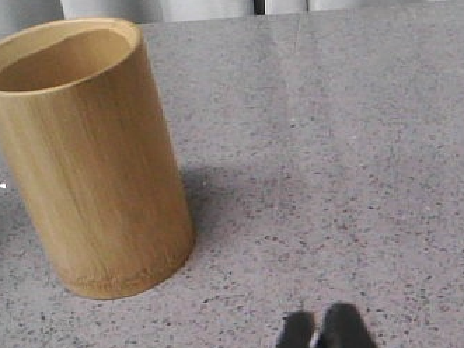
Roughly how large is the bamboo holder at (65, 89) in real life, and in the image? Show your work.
Physical size ≈ 14.8 cm
Edges: (41, 25), (154, 284)
Apparent size = √((154 − 41)² + (284 − 25)²) = 283 px
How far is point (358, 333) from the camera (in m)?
0.102
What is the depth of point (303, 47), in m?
0.608
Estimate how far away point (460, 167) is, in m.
0.444
